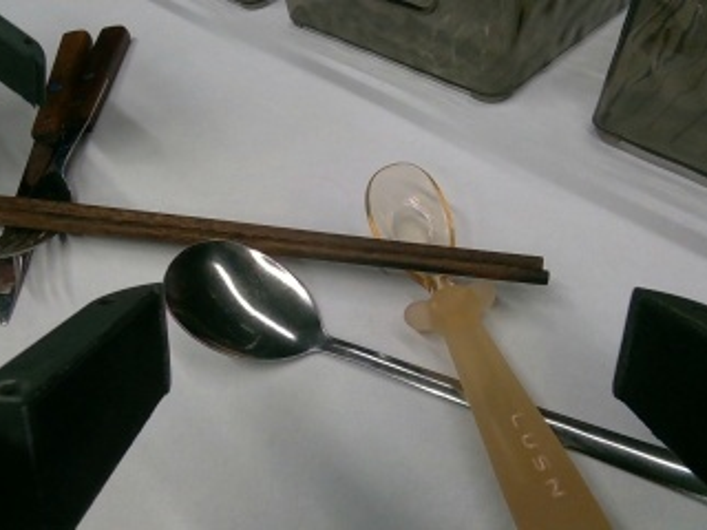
Depth to the wooden-handled knife at pixel (x=56, y=122), please. Use m.
0.230
What's the depth to the fork at pixel (x=12, y=237), in m?
0.188
Distance of the metal spoon at pixel (x=248, y=305) from the lens, in m?
0.144
